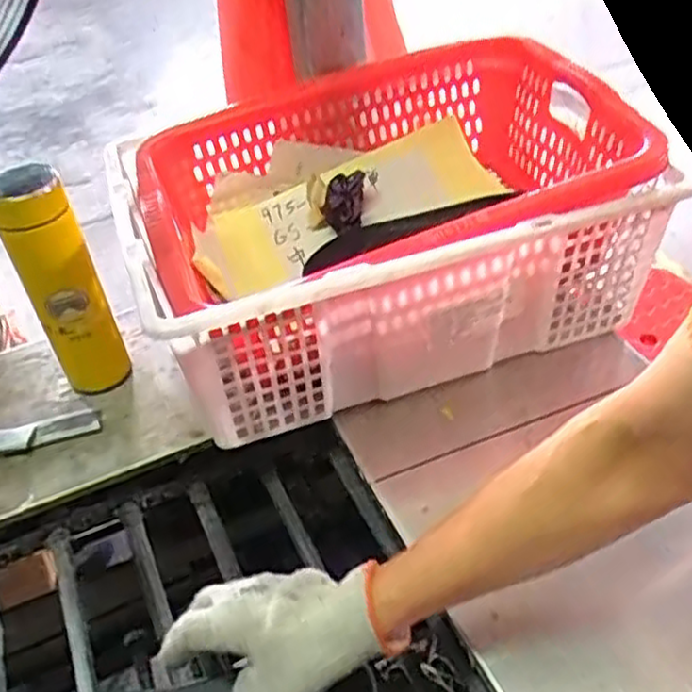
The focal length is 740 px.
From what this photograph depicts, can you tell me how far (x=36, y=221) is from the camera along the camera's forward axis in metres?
0.612

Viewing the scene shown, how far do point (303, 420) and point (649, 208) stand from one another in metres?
0.349

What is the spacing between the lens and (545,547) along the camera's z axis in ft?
1.498

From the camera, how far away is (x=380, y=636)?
18.05 inches

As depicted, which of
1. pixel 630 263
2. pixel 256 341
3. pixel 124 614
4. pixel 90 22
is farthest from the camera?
pixel 90 22

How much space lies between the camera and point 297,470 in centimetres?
79.4

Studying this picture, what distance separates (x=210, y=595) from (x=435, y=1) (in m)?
0.859

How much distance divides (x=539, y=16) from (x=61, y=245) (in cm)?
91.2

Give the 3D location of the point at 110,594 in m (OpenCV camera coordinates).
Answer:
(-0.261, 0.276, 0.821)

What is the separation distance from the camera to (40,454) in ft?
2.237

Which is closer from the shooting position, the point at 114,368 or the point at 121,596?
the point at 114,368

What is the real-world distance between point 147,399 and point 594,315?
43.8cm

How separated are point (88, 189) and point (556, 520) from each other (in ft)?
6.517

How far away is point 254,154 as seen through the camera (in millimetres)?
797

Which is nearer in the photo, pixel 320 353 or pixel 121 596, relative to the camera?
pixel 320 353

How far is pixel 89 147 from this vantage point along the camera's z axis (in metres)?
2.530

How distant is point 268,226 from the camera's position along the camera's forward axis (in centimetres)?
83.5

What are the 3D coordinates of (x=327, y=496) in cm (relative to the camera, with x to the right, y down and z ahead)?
(-2.1, 17.2, 84.4)

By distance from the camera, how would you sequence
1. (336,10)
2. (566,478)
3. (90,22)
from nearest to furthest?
(566,478) < (336,10) < (90,22)

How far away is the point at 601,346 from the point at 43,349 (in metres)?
0.581

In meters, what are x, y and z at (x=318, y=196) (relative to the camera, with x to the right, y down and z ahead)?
(-0.030, -0.160, 0.790)

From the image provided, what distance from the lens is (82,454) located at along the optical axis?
0.673 meters

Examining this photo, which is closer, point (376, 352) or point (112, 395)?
point (376, 352)
